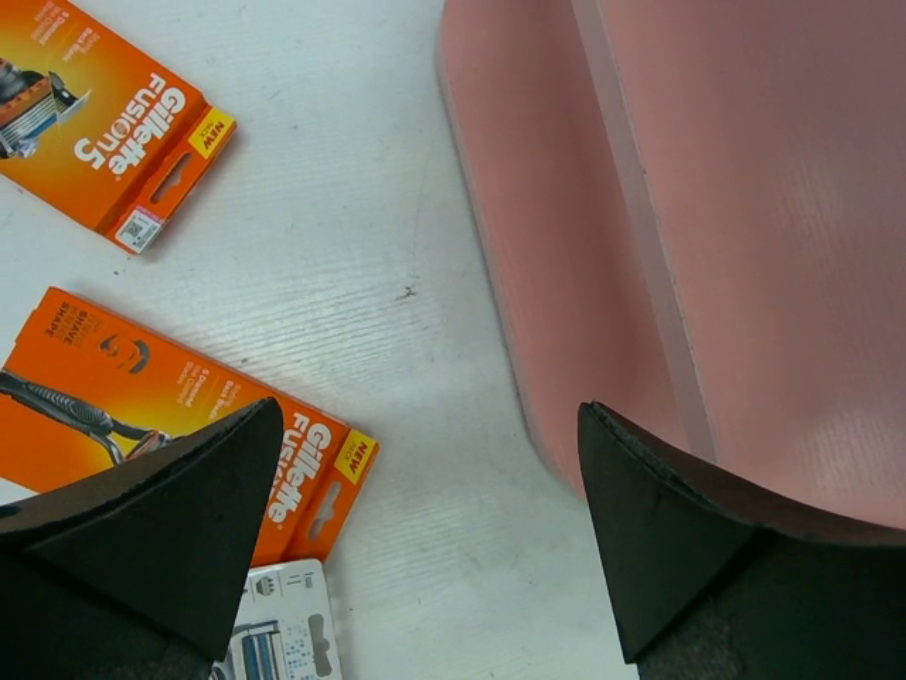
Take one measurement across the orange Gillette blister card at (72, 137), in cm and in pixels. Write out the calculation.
True size ≈ 9.8 cm
Edge pixels: (35, 193), (134, 46)
Apparent size = √((134 - 35)² + (193 - 46)²) = 177 px
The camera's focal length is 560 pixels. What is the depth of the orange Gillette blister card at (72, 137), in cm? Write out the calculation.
Depth = focal length × true size / apparent size = 560 × 9.8 / 177 = 31.0 cm
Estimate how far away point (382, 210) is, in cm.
35.2
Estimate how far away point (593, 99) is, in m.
0.353
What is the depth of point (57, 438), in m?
0.289
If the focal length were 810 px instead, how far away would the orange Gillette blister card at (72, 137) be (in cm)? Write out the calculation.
Depth = focal length × true size / apparent size = 810 × 9.8 / 177 = 44.8 cm
